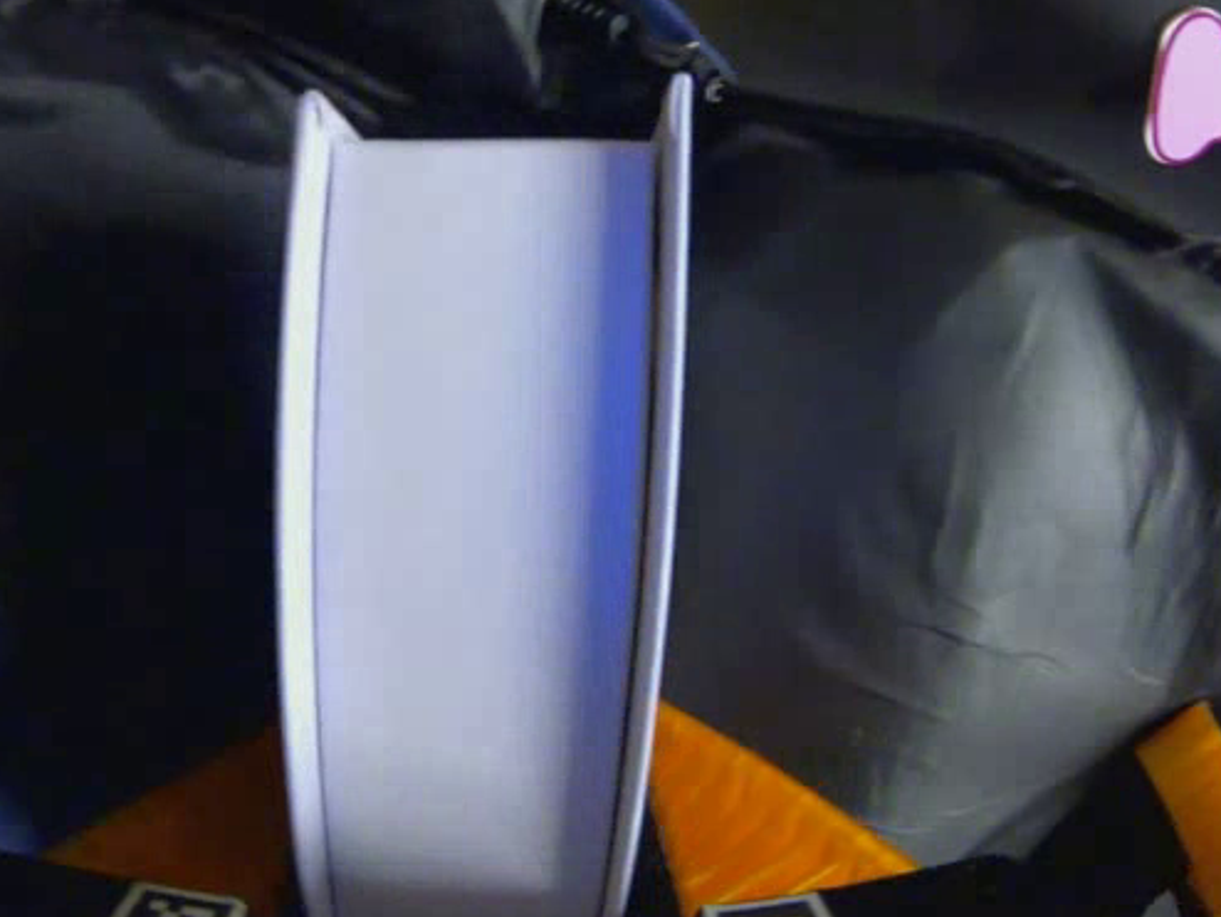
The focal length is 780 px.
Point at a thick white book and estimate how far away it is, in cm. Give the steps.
Pixel: (485, 268)
Edge pixels: (279, 587), (665, 605)
Span in pixels = √((665 - 279)² + (605 - 587)²) = 386 px
Actual span ≈ 4.2 cm
Distance from the camera = focal length · actual span / span in pixels = 780 · 4.2 / 386 = 8.5 cm
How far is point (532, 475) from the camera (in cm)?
8.2
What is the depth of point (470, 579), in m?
0.08
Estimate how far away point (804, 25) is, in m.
0.47
